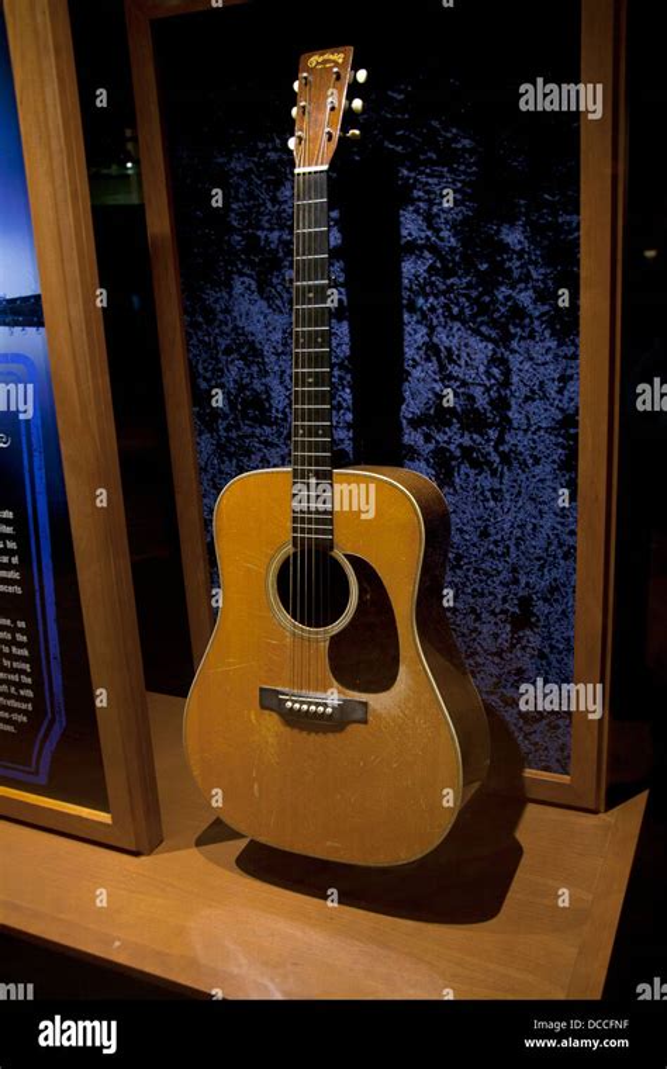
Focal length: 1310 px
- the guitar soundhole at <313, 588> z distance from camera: 1.66 m
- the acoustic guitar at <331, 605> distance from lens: 1.69 m
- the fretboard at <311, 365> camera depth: 1.64 m
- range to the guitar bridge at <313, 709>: 1.63 m
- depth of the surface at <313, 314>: 1.63 m
